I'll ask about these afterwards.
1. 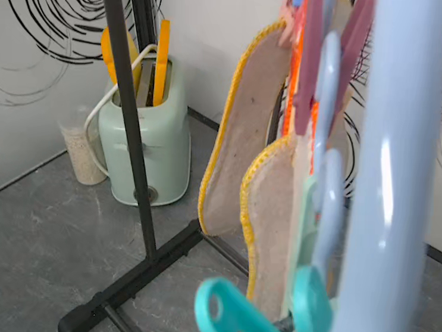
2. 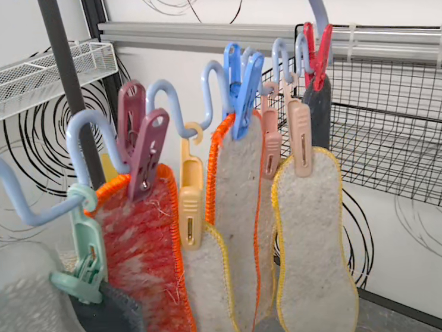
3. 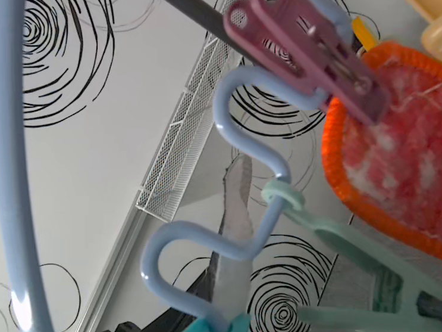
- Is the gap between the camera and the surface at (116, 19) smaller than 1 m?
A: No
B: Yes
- B
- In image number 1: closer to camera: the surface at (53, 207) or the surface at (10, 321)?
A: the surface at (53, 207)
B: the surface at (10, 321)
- B
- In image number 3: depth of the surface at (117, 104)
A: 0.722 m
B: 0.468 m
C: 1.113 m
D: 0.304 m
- A
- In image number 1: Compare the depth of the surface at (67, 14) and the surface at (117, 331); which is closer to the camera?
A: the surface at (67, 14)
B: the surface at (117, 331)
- B
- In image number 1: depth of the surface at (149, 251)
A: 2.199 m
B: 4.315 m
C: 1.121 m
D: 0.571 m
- D
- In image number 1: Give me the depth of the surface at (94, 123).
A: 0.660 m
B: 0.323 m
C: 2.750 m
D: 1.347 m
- A
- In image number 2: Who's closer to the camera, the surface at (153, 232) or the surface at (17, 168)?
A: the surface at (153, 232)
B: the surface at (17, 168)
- A
